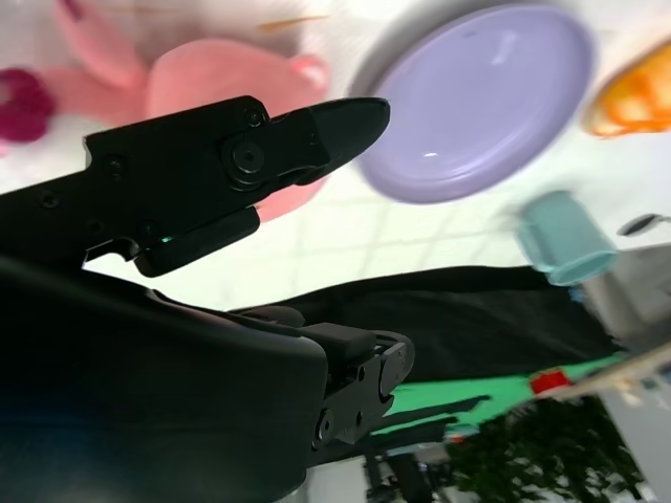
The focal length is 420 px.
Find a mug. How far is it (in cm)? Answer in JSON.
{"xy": [560, 240], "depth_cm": 47.4}
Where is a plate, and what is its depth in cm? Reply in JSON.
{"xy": [490, 88], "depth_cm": 33.7}
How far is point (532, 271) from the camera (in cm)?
103.8
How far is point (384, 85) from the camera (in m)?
0.304
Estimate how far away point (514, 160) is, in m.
0.397
